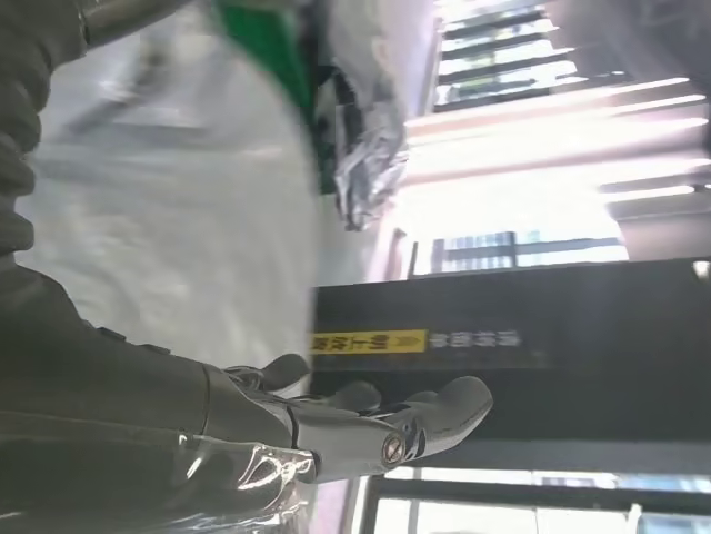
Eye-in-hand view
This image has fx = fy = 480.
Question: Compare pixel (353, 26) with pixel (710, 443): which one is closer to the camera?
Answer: Pixel (710, 443)

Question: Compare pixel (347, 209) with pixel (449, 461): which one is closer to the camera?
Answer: Pixel (449, 461)

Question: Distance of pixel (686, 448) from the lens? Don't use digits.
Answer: Twenty-five centimetres

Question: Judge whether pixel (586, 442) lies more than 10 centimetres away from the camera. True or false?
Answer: True

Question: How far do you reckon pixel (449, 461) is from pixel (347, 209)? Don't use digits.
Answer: Twenty-nine centimetres

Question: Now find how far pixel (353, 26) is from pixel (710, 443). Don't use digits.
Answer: Forty-seven centimetres

